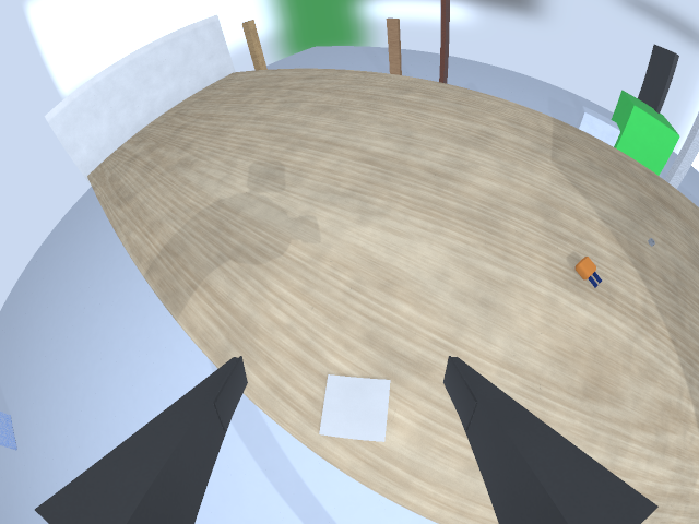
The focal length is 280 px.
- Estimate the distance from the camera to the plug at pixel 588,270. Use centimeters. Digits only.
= 24.5
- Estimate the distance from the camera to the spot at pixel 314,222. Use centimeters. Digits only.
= 35.4
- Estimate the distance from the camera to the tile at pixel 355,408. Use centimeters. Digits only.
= 21.8
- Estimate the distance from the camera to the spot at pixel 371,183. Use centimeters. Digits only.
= 38.6
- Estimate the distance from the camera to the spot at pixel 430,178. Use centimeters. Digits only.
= 38.1
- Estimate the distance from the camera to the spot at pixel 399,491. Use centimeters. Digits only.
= 17.2
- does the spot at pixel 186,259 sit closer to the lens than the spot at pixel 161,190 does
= Yes.
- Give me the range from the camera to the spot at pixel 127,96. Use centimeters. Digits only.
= 67.9
